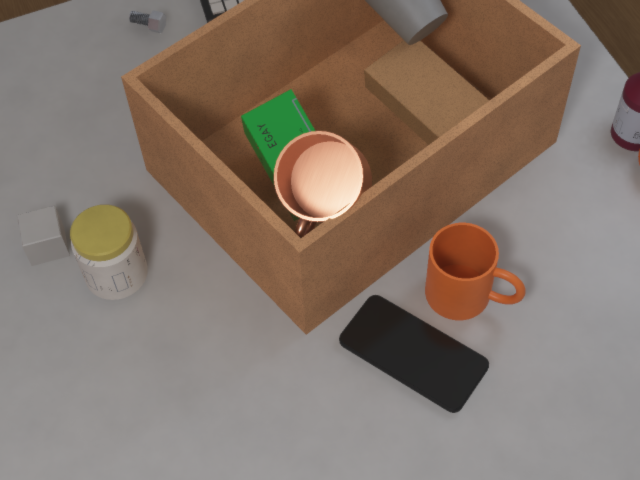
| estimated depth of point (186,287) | 1.22 m |
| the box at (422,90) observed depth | 1.24 m |
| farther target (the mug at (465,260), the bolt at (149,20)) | the bolt |
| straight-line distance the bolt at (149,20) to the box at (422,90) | 0.40 m |
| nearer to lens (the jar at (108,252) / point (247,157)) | the jar at (108,252) |
